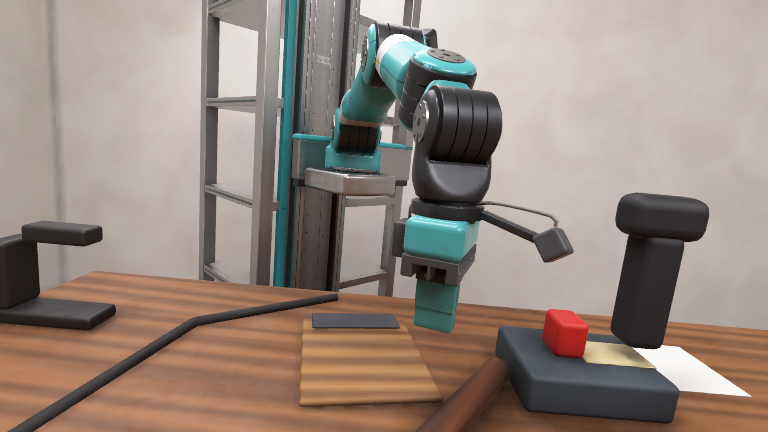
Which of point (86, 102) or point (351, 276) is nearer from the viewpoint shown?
point (351, 276)

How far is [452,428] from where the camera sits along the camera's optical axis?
39.1cm

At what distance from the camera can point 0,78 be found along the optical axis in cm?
205.9

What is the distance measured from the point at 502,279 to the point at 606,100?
125.4 centimetres

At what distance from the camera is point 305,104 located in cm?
99.6

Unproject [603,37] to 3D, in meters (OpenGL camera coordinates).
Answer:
(1.281, 1.042, -2.324)

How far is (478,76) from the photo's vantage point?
7.761 feet

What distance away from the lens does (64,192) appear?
249.8cm

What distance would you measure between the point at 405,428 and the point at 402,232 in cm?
21.6

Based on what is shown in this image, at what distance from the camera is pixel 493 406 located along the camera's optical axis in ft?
1.574

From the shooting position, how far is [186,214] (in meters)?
2.517

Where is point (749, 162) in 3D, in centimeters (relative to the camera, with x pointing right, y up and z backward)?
(224.0, 32.8, -244.1)

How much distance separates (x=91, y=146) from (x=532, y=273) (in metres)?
2.872

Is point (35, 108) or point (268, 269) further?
point (35, 108)

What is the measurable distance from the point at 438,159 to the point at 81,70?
2.854m

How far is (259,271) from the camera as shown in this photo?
1.031m

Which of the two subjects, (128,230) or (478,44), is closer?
(478,44)

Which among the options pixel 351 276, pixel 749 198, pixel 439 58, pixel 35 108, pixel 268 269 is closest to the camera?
pixel 439 58

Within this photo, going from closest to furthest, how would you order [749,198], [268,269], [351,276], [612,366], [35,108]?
[612,366] → [268,269] → [351,276] → [35,108] → [749,198]

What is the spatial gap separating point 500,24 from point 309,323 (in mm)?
2260

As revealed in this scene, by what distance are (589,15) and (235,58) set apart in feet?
6.828

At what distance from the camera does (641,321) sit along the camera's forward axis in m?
0.497

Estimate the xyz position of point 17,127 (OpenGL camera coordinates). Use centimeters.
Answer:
(-200.4, 48.4, -217.8)
